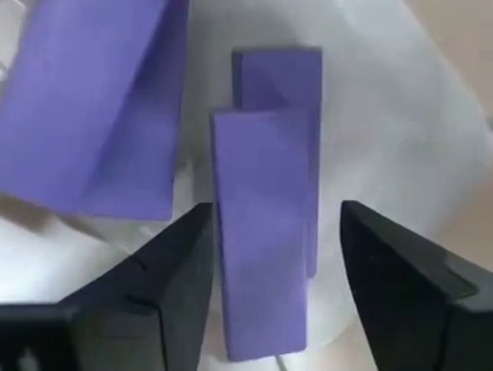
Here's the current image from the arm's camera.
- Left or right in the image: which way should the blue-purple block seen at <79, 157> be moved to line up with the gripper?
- Right
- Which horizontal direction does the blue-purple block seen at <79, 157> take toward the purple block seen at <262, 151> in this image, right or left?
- Right
